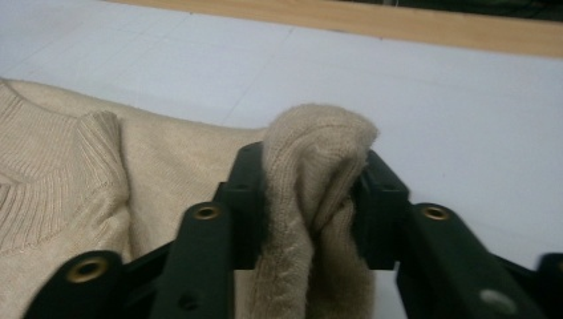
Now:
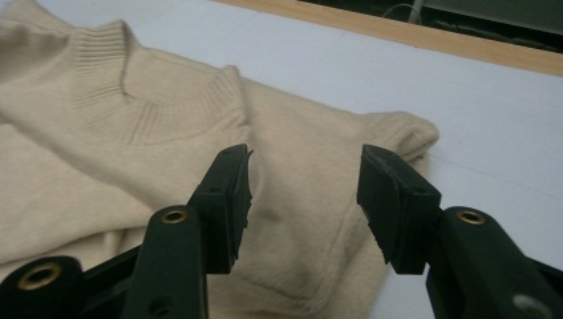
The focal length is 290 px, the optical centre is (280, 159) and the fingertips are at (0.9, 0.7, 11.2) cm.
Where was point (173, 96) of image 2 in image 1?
[39, 164]
